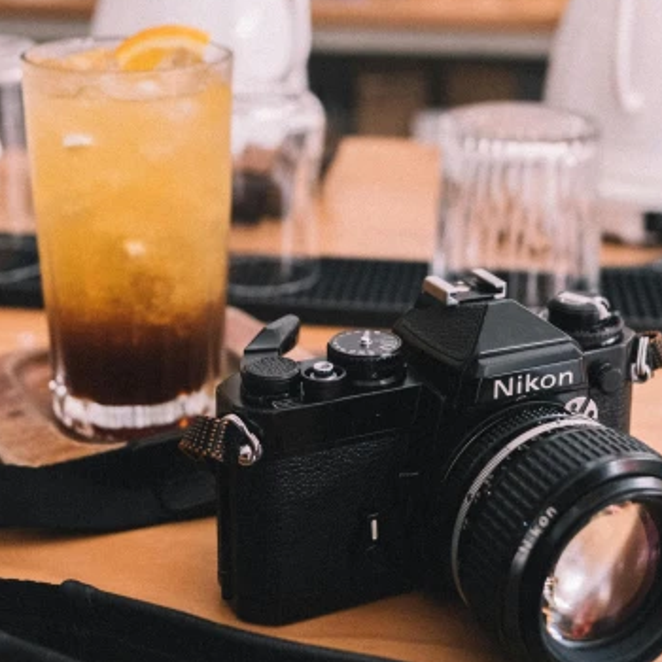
Farther one, the spot at pixel (394, 524) or the glass of iced drink near (133, 226)?
(A) the glass of iced drink near (133, 226)
(B) the spot at pixel (394, 524)
Answer: A
Distance of the black nikon camera from the lens?
(A) 29 centimeters
(B) 8 centimeters
(C) 16 centimeters
(D) 54 centimeters
Answer: D
What distance is the camera lens near (574, 545) from the camera at?
(A) 111 centimeters
(B) 486 centimeters
(C) 53 centimeters
(D) 233 centimeters
Answer: C
